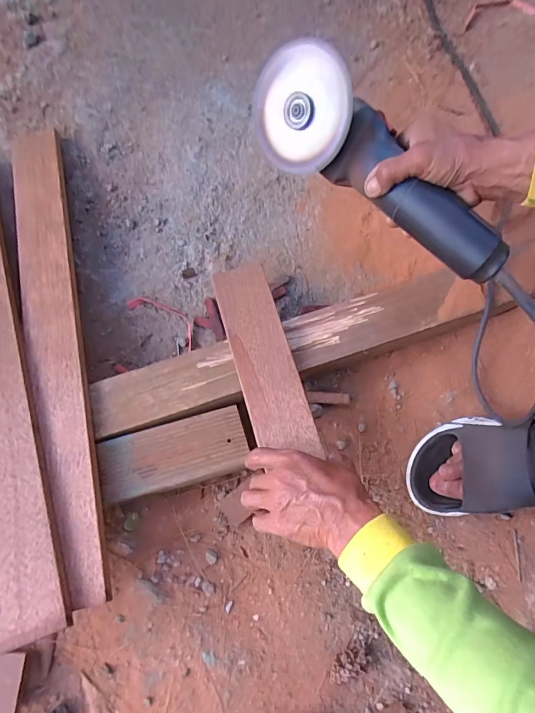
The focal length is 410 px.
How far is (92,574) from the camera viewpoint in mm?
384

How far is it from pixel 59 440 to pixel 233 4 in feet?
2.501

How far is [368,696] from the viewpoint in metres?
0.385

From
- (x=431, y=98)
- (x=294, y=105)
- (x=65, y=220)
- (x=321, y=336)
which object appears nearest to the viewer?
(x=294, y=105)

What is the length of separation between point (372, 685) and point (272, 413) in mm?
315

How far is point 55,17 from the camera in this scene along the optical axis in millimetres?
783

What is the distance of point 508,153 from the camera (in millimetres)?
363

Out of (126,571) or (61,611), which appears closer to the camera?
(61,611)

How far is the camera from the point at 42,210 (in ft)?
1.931

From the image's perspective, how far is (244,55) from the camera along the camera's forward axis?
0.737 metres

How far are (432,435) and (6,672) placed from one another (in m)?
0.528

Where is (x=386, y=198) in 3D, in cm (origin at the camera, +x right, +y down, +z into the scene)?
(11.9, -15.0, 42.0)

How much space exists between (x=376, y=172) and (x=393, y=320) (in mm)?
159

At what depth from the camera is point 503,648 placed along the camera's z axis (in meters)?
0.206

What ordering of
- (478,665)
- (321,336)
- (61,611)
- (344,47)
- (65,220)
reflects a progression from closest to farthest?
(478,665), (61,611), (321,336), (65,220), (344,47)

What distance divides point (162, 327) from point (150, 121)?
31.5 cm

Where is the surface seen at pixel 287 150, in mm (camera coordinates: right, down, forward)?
(25, -217, 480)

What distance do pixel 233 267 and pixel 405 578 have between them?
1.454ft

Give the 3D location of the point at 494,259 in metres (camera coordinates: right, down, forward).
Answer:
(0.212, -0.086, 0.380)

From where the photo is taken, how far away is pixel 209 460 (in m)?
0.444

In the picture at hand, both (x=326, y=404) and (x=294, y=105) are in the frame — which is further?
(x=326, y=404)

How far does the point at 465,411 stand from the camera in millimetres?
484
